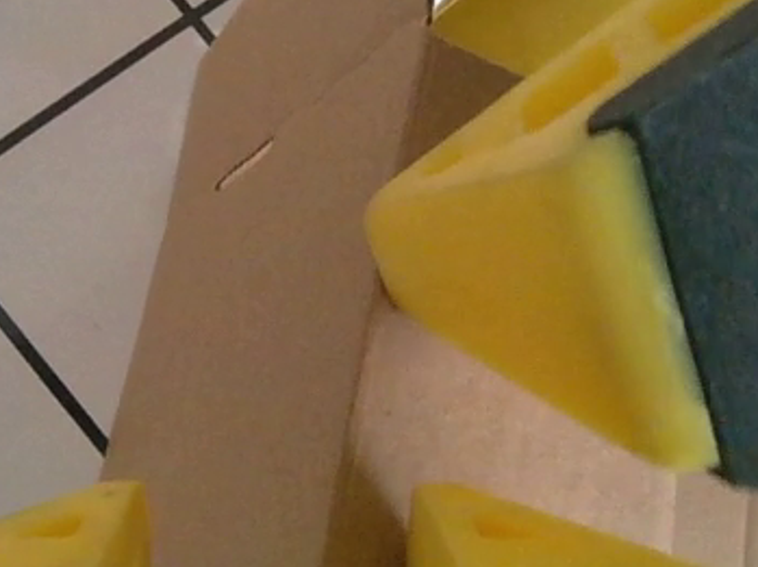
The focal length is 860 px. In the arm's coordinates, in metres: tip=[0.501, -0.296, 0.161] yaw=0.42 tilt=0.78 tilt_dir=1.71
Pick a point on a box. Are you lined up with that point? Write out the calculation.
Box: at (289, 407)
Going straight down, the gripper lands at: (267, 521)
Offset right in the picture ≈ 0.007 m
Offset up in the picture ≈ 0.015 m
Picture right, in the arm's axes = (cos(yaw), sin(yaw)) = (cos(0.42), sin(0.42)) = (0.913, 0.408)
Picture up, in the arm's axes = (-sin(yaw), cos(yaw)) = (-0.408, 0.913)
Move = offset right · picture right + offset up · picture up = 0.007 · (0.913, 0.408) + 0.015 · (-0.408, 0.913) = (0.000, 0.017) m
Target = tip + move = (0.501, -0.296) + (0.000, 0.017) = (0.501, -0.279) m
Length of the move = √(0.000² + 0.017²) = 0.017 m
Lined up (within 0.02 m)? 0.017 < 0.02, so yes
